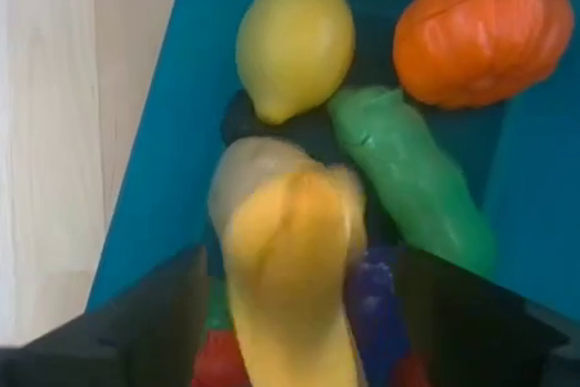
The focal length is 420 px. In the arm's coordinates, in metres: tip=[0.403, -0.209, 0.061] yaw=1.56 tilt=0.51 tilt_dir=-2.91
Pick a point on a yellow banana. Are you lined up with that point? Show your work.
Yellow banana: pixel (291, 276)
Going straight down, the gripper lands at: (292, 266)
Offset right in the image ≈ 0.000 m
Offset up in the image ≈ -0.002 m
Image right, in the arm's axes = (cos(yaw), sin(yaw)) = (cos(1.56), sin(1.56)) = (0.011, 1.000)
Image up, in the arm's axes = (-sin(yaw), cos(yaw)) = (-1.000, 0.011)
Move = offset right · image right + offset up · image up = 0.000 · (0.011, 1.000) + (-0.002) · (-1.000, 0.011) = (0.002, 0.000) m
Goal = tip + move = (0.403, -0.209) + (0.002, 0.000) = (0.405, -0.209) m
Length of the move = √(0.002² + 0.000²) = 0.002 m
Lined up (within 0.02 m)? 0.002 < 0.02, so yes
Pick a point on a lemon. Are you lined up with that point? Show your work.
Lemon: pixel (295, 44)
Going straight down, the gripper lands at: (292, 266)
Offset right in the image ≈ 0.001 m
Offset up in the image ≈ 0.073 m
Image right, in the arm's axes = (cos(yaw), sin(yaw)) = (cos(1.56), sin(1.56)) = (0.011, 1.000)
Image up, in the arm's axes = (-sin(yaw), cos(yaw)) = (-1.000, 0.011)
Move = offset right · image right + offset up · image up = 0.001 · (0.011, 1.000) + 0.073 · (-1.000, 0.011) = (-0.073, 0.002) m
Goal = tip + move = (0.403, -0.209) + (-0.073, 0.002) = (0.330, -0.207) m
Length of the move = √((-0.073)² + 0.002²) = 0.073 m
Lined up (within 0.02 m)? 0.073 ≥ 0.02, so no
